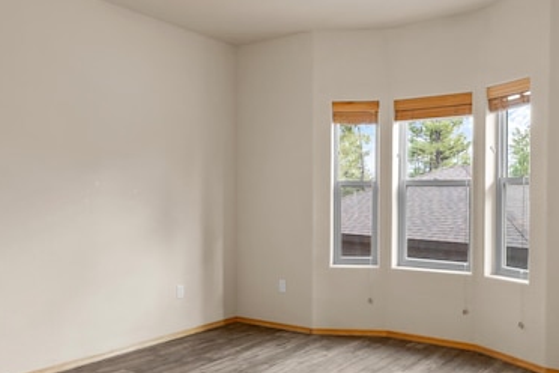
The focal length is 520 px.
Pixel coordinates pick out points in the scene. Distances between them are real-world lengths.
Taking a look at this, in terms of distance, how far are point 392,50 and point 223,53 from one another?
1.78m

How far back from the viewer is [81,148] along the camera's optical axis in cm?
434

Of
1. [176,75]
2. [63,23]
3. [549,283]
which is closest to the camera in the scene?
[549,283]

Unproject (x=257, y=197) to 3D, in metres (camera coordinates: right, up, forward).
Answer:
(-0.21, -0.12, 5.41)

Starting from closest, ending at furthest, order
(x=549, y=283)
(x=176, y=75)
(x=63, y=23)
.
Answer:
1. (x=549, y=283)
2. (x=63, y=23)
3. (x=176, y=75)

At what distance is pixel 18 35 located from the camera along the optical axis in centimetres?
399

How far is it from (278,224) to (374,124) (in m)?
1.39

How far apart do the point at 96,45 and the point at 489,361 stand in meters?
4.03

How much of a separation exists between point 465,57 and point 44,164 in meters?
3.43

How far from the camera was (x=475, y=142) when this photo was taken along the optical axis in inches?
166

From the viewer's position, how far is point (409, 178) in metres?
4.72

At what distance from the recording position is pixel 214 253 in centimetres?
536

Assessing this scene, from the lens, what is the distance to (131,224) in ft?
15.3

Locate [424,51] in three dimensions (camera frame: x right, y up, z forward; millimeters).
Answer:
(1310, 1215, 4553)

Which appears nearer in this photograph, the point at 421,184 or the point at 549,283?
the point at 549,283

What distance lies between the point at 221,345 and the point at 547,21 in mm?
3746

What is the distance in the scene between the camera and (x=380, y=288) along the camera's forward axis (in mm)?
4776

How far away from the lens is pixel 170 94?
4984 mm

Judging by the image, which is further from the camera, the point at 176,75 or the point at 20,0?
the point at 176,75

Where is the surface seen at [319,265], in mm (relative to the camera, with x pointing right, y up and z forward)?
(392, -760, 4963)

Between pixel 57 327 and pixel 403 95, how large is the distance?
340 centimetres

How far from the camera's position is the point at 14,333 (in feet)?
12.8

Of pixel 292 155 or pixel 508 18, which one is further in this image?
pixel 292 155
